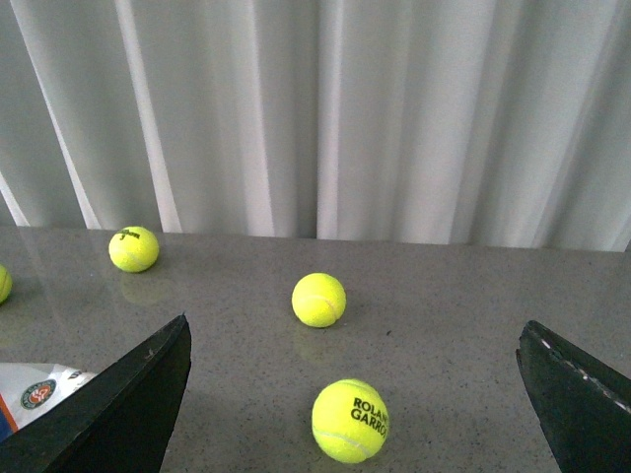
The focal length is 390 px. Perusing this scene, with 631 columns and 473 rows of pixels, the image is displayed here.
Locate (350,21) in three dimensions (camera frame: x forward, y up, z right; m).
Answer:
(0.509, 0.288, 0.045)

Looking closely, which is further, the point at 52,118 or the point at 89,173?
the point at 89,173

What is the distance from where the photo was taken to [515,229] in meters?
0.676

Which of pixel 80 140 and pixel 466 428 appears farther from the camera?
pixel 80 140

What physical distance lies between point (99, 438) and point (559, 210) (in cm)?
76.7

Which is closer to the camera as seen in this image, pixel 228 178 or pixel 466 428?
pixel 466 428

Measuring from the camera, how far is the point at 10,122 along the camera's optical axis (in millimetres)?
622

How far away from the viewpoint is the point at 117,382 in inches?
2.89

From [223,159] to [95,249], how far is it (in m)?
0.264

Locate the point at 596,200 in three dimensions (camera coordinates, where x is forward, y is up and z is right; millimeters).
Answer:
(652, 69, 471)

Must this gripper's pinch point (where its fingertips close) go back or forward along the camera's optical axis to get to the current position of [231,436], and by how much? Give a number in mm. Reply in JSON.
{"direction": "forward", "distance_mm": 270}

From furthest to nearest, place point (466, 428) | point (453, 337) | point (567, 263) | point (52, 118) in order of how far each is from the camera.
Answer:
1. point (567, 263)
2. point (52, 118)
3. point (453, 337)
4. point (466, 428)

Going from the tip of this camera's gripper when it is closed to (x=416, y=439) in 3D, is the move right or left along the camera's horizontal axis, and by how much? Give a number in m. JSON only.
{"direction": "right", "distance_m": 0.088}

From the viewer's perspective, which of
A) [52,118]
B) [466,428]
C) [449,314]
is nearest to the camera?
[466,428]

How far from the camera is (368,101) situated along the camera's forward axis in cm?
57.7

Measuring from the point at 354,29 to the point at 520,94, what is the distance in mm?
266

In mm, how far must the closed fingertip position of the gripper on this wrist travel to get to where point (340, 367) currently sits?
367

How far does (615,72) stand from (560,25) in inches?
4.46

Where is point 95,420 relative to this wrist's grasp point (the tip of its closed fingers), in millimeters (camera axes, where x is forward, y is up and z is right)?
(-36, -7, -45)

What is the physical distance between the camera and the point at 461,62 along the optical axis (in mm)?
534

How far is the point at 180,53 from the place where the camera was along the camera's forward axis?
560mm

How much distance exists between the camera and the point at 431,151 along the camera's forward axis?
612 mm

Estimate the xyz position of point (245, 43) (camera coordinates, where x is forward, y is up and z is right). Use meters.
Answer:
(0.532, 0.269, -0.095)

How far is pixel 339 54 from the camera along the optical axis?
528 mm

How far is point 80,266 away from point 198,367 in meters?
0.309

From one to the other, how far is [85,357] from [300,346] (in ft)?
0.823

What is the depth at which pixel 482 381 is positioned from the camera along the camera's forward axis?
16.92 inches
